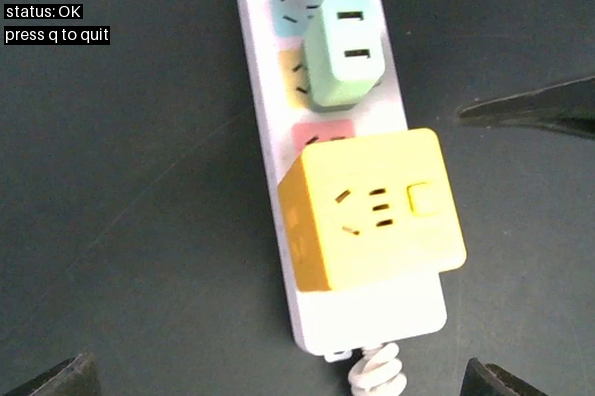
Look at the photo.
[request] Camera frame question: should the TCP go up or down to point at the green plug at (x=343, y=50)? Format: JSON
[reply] {"answer": "up"}
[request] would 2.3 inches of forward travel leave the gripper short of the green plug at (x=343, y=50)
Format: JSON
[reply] {"answer": true}
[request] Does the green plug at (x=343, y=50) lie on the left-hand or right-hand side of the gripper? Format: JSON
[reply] {"answer": "right"}
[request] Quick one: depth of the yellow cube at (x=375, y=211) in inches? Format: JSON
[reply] {"answer_in": 7.1}
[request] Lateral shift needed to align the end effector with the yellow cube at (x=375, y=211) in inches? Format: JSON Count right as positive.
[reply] {"right_in": 1.5}
